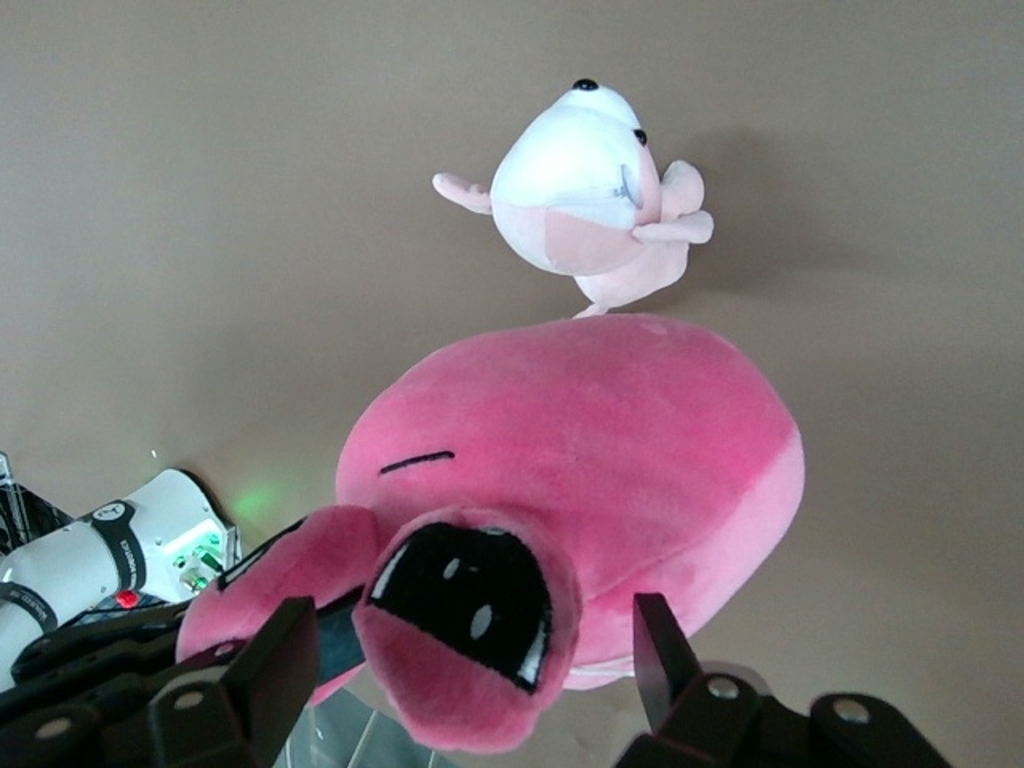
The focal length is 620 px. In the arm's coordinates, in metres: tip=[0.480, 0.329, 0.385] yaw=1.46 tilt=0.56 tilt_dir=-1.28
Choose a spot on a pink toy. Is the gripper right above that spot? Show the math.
Pink toy: at (556, 471)
Spot straight below the gripper: (475, 611)
Offset right in the image ≈ 0.007 m
Offset up in the image ≈ 0.028 m
Image right, in the arm's axes = (cos(yaw), sin(yaw)) = (cos(1.46), sin(1.46)) = (0.111, 0.994)
Image up, in the arm's axes = (-sin(yaw), cos(yaw)) = (-0.994, 0.111)
Move = offset right × image right + offset up × image up = 0.007 × (0.111, 0.994) + 0.028 × (-0.994, 0.111) = (-0.027, 0.010) m
Goal = tip + move = (0.480, 0.329) + (-0.027, 0.010) = (0.453, 0.339) m
Distance to move = √((-0.027)² + 0.010²) = 0.029 m
Lined up (within 0.02 m)? 0.029 ≥ 0.02, so no
